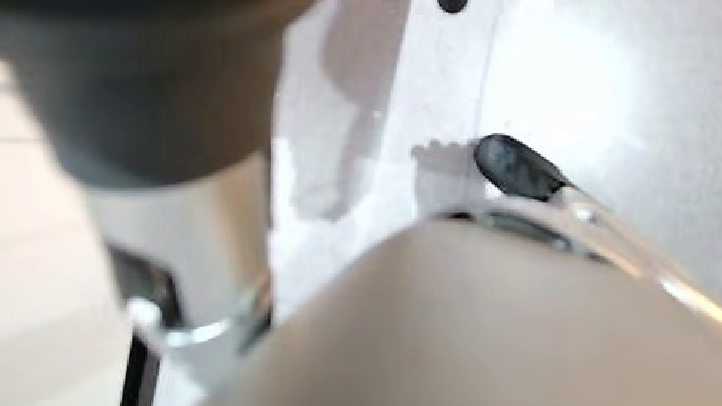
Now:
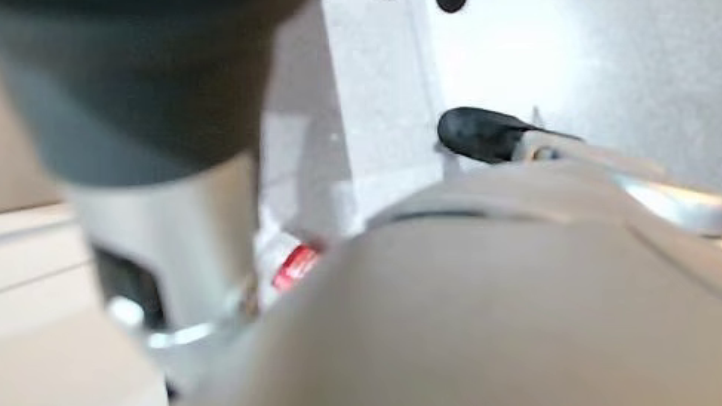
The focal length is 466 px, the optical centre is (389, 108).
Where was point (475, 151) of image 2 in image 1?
[506, 183]
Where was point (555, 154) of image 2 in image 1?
[593, 218]
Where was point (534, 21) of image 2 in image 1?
[612, 82]
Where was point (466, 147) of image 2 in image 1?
[499, 175]
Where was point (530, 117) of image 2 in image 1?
[570, 171]
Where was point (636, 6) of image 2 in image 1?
[720, 107]
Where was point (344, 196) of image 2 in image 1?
[364, 172]
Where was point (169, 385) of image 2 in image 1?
hidden
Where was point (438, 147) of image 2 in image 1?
[470, 163]
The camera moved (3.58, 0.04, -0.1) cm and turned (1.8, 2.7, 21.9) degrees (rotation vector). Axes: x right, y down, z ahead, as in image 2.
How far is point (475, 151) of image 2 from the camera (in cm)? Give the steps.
In image 1: (506, 183)
Lens distortion: small
Corrected for the turn = (506, 183) rotated by (-1.8, -2.7, -21.9) degrees = (506, 152)
Disparity in x = 506 - 475 = 31 px
Pixels from centre = 506 - 389 = 117 px
Depth = (focal length * move right - pixels from centre * move ahead) / disparity = (466 * 3.58 - 117 * (-0.1)) / 31 = (1668.28 - (-11.7)) / 31 = 1679.98 / 31 = 54.2 cm
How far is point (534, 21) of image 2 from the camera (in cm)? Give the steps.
In image 1: (612, 82)
Lens distortion: small
Corrected for the turn = (612, 82) rotated by (-1.8, -2.7, -21.9) degrees = (563, 21)
Disparity in x = 563 - 534 = 29 px
Pixels from centre = 563 - 389 = 174 px
Depth = (focal length * move right - pixels from centre * move ahead) / disparity = (466 * 3.58 - 174 * (-0.1)) / 29 = (1668.28 - (-17.4)) / 29 = 1685.68 / 29 = 58.1 cm
